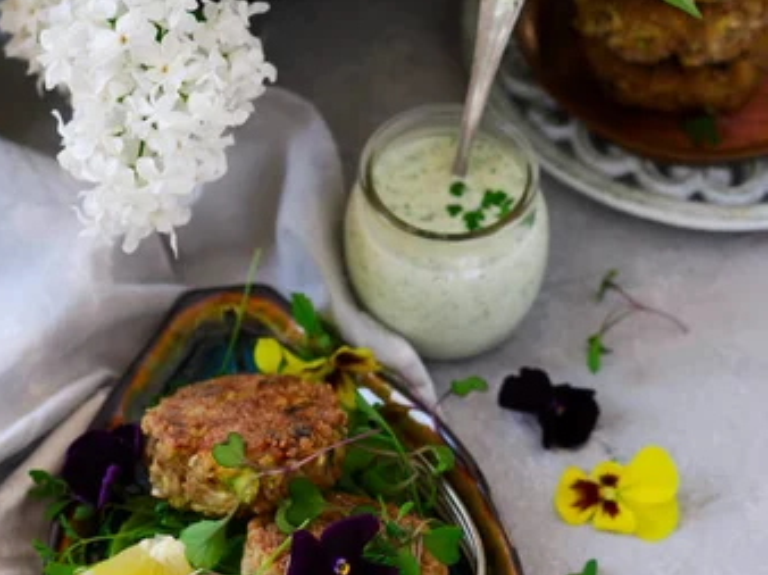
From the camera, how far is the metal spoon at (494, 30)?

Somewhere near 93.4 cm.

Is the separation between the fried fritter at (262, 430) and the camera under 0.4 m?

No

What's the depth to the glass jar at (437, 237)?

The camera is 94.1 cm from the glass jar at (437, 237).

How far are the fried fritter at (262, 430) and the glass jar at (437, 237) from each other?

Best guess: 11.0 cm.

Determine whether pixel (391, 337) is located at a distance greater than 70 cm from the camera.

Yes

